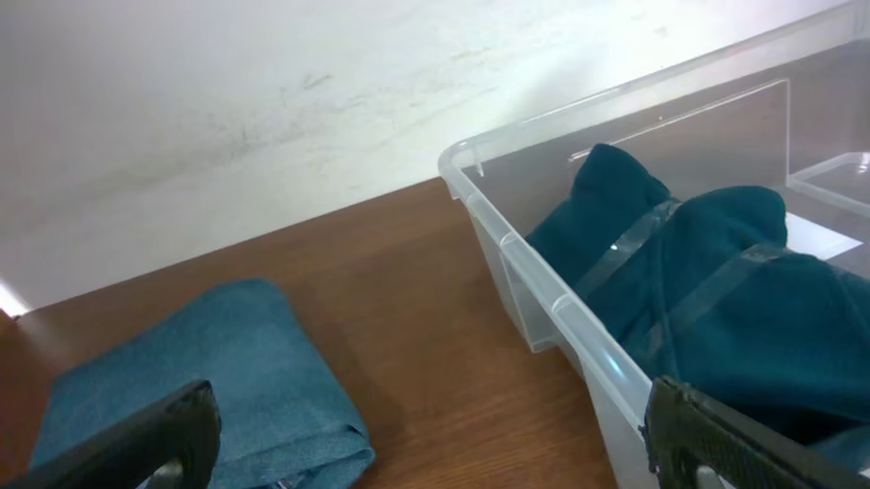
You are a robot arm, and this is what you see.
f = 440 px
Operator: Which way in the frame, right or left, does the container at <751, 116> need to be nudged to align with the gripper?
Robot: left
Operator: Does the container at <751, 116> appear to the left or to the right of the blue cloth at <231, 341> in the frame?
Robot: right
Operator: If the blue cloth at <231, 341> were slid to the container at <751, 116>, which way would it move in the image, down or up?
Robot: up
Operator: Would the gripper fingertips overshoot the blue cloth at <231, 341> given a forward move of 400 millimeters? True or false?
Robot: true
